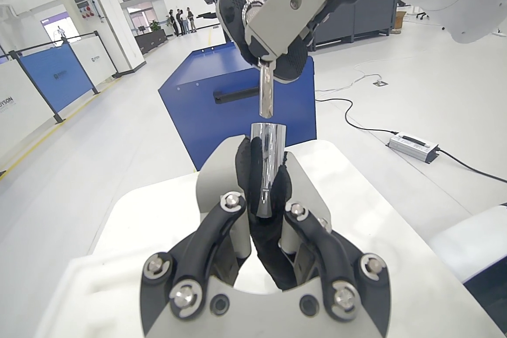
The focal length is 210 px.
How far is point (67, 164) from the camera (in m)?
2.093
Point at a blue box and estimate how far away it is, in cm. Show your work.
Location: (210, 76)
Opposite edges: (171, 117), (313, 79)
Size in pixels = sqrt((313 - 171)**2 + (117 - 79)**2) = 147 px
Real size ~ 40.2 cm
Distance = focal length * real size / size in pixels = 210 * 40.2 / 147 = 57.4 cm
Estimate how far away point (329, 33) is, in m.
3.943
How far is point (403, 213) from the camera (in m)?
1.042
